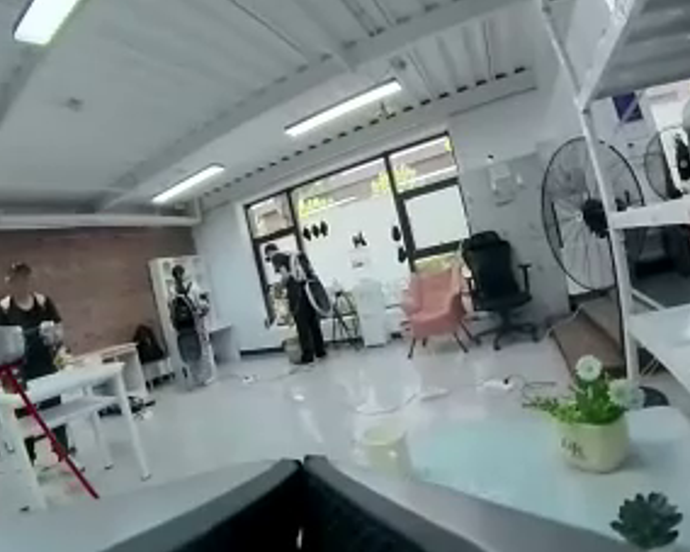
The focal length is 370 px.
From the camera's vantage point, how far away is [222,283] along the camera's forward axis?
5558mm

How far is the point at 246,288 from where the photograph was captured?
541.5 cm

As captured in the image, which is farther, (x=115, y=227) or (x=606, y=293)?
(x=115, y=227)

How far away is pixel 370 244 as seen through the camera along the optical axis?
16.254ft

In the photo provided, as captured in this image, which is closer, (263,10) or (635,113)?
(263,10)

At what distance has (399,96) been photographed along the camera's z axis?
4118mm

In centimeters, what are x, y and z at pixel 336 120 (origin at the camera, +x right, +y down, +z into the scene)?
(-8.6, -194.2, 438.1)

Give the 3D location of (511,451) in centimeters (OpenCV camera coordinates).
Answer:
(31.6, 32.4, 62.5)

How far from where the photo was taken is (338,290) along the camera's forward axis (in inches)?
201.49

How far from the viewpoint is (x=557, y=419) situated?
1.774 feet

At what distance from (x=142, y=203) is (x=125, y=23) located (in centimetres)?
355.5

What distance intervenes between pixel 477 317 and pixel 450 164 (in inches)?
76.51

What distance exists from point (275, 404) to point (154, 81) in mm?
3036

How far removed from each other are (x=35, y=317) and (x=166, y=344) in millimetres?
2979

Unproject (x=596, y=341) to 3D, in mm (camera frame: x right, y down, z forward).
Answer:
(1987, 508, 2607)

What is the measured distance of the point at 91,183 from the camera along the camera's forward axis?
13.416ft

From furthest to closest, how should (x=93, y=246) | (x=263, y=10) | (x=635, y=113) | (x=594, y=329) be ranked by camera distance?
(x=93, y=246), (x=635, y=113), (x=594, y=329), (x=263, y=10)

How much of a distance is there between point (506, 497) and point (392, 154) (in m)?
4.689

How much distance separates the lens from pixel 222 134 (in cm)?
350.9

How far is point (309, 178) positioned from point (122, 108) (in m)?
2.721

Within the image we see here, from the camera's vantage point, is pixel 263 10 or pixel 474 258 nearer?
pixel 263 10

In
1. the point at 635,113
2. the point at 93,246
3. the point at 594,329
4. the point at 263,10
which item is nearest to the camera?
the point at 263,10

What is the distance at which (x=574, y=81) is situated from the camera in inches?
45.98
